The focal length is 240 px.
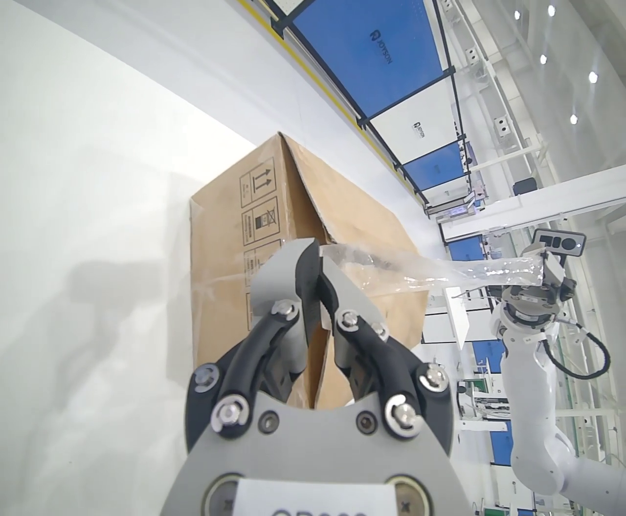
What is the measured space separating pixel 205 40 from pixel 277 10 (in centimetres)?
91.8

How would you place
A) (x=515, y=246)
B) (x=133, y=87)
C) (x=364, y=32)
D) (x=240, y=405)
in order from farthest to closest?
(x=515, y=246), (x=364, y=32), (x=133, y=87), (x=240, y=405)

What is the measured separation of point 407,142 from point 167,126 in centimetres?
365.2

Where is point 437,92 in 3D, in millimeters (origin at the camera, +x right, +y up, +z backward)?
(1321, 1863, -2535)

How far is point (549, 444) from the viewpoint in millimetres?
362

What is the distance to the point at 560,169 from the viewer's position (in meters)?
4.220

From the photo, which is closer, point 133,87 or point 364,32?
point 133,87

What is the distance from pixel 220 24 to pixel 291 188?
1759mm

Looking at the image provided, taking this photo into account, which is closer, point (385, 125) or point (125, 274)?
point (125, 274)

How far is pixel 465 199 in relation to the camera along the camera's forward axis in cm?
479.3

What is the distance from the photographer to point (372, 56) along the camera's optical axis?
207.3cm

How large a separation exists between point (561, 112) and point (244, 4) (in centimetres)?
588.1

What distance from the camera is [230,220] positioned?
235mm

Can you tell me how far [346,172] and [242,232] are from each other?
221.6cm

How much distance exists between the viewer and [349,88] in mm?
2386

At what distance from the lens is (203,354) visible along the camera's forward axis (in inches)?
9.59

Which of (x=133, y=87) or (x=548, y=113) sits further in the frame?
(x=548, y=113)

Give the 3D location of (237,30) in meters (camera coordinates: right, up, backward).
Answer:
(-0.516, 1.423, -1.371)

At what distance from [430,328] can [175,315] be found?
3.294m

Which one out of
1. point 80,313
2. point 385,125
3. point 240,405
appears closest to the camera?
point 240,405

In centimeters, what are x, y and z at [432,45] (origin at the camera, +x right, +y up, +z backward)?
(102.5, 195.3, -200.8)

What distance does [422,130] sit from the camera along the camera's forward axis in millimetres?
3097

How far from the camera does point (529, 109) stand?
4436 mm
